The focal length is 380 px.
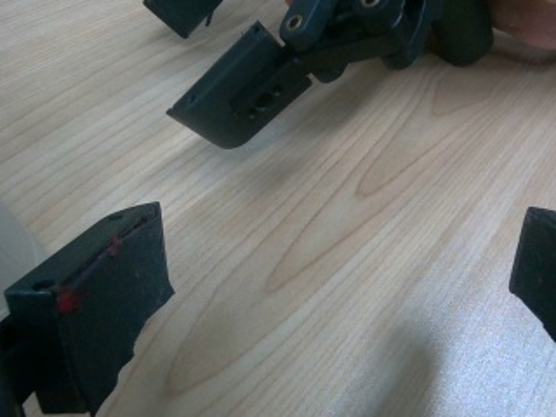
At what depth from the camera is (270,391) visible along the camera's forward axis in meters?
0.105

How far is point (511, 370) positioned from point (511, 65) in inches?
6.06

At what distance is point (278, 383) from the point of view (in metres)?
0.106

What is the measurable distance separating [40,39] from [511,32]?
225 millimetres

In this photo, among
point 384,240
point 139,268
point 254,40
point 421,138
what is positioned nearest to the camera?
point 139,268

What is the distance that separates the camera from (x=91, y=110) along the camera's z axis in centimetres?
16.2

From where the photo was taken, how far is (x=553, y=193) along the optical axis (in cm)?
14.2

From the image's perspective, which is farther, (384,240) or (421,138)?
(421,138)

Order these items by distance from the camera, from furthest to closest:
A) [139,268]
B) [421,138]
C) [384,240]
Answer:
[421,138]
[384,240]
[139,268]

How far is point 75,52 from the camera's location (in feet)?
0.597

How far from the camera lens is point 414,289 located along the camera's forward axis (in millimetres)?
121

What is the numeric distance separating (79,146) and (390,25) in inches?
4.79

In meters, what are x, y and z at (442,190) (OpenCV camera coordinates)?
(0.064, -0.007, 0.142)

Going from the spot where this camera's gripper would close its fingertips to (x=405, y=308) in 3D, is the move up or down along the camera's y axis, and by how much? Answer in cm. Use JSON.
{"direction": "down", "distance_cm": 2.4}

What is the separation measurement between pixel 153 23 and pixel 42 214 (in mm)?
116

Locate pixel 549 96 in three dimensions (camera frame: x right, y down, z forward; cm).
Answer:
(13.2, -5.4, 17.3)

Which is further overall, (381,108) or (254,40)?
(381,108)

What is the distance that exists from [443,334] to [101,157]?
137 millimetres

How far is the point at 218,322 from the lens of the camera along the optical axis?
0.378 feet

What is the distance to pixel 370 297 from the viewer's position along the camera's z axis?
0.119 meters

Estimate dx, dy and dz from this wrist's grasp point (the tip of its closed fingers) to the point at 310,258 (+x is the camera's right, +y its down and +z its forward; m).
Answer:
(-0.007, 0.009, 0.014)

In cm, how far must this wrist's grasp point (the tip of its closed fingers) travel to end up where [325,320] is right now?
2.7

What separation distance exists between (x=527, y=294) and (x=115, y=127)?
0.502 ft

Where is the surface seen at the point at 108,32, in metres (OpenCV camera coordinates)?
(-0.083, -0.087, 0.191)

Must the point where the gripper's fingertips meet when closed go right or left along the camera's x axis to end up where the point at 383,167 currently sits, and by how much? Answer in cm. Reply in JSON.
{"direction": "right", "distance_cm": 2.4}

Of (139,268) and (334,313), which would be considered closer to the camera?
(139,268)

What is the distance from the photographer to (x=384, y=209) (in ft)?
0.450
